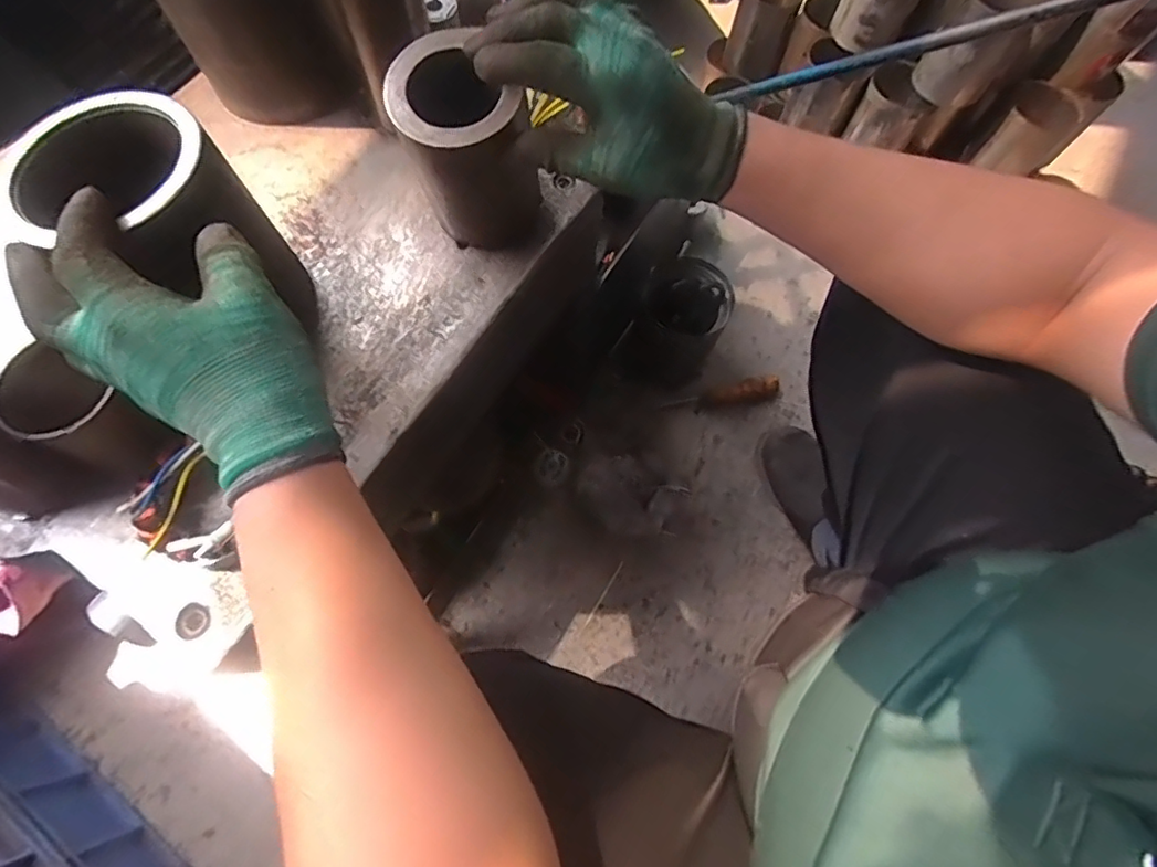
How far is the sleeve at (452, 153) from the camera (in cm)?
44.6
